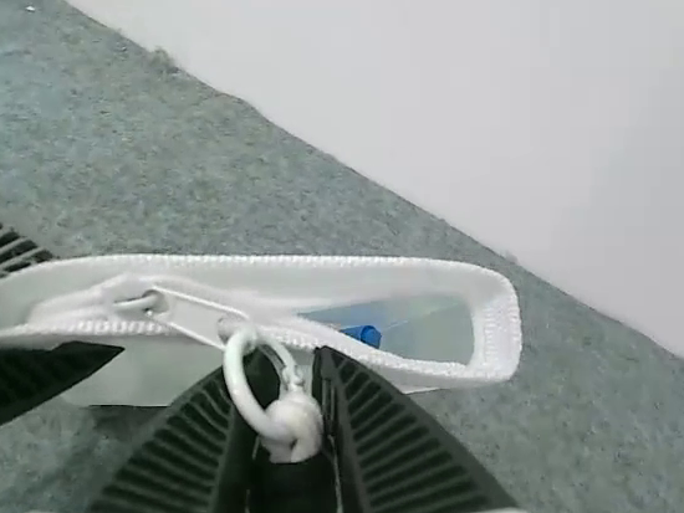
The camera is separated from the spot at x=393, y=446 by 4 inches.
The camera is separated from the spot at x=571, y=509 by 13 inches.
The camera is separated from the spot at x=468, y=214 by 20 inches.
